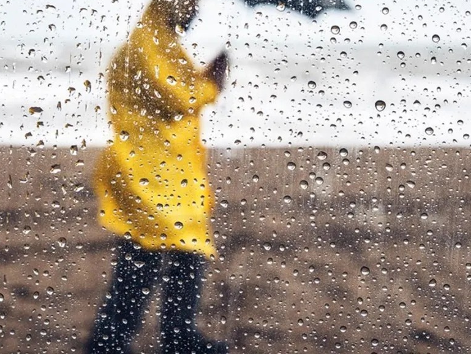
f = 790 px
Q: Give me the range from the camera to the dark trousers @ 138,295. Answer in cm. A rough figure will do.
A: 354 cm
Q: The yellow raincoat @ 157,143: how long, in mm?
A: 1085 mm
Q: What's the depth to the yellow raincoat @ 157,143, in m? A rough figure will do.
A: 3.47 m
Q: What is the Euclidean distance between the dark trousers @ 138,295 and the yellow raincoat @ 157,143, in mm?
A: 694 mm
